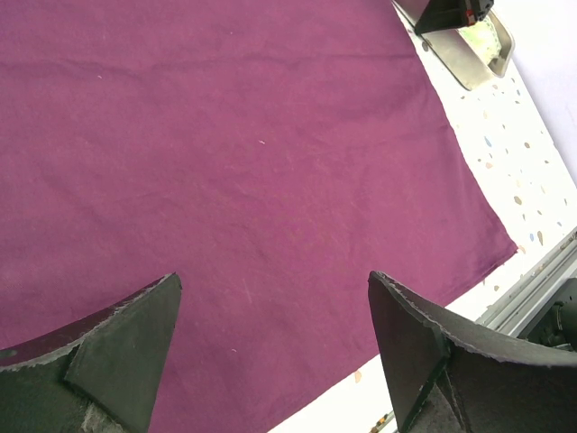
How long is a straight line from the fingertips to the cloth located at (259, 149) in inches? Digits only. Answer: 7.4
